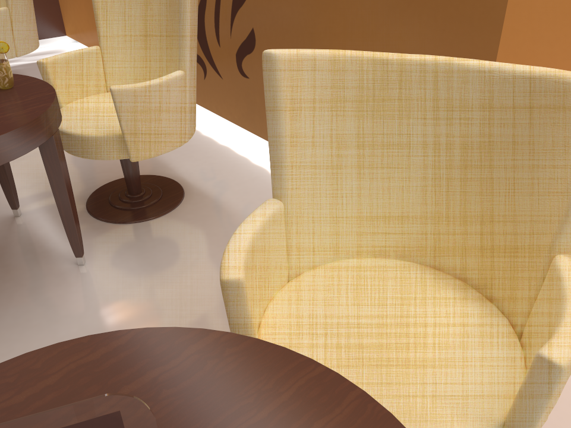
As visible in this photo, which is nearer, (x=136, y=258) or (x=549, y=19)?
(x=549, y=19)

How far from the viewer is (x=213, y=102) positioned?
332 centimetres

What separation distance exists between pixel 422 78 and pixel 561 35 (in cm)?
63

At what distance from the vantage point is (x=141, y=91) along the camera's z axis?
2.04 meters

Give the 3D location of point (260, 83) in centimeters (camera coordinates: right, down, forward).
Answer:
(-13, -70, 283)

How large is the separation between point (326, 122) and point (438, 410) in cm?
67

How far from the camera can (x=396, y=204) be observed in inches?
53.2

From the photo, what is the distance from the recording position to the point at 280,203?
4.13 ft

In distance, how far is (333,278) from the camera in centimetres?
134

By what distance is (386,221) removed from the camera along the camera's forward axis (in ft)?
4.52

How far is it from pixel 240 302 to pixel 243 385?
0.88ft

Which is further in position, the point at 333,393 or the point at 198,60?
the point at 198,60

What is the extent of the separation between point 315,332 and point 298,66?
1.95 feet

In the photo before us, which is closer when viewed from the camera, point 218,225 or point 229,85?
point 218,225

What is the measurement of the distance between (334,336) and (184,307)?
35.9 inches

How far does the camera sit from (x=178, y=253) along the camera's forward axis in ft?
7.32

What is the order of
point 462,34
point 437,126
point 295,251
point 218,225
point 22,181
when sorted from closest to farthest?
point 437,126 < point 295,251 < point 462,34 < point 218,225 < point 22,181

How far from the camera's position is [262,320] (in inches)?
48.0

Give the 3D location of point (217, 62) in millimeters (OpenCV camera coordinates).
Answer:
(-404, -900, 3111)

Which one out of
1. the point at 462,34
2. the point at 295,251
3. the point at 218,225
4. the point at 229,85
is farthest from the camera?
the point at 229,85

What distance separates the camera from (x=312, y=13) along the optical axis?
2.33m

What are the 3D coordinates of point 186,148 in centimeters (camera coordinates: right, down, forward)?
(-59, -39, 313)

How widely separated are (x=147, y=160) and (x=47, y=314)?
1.28 m
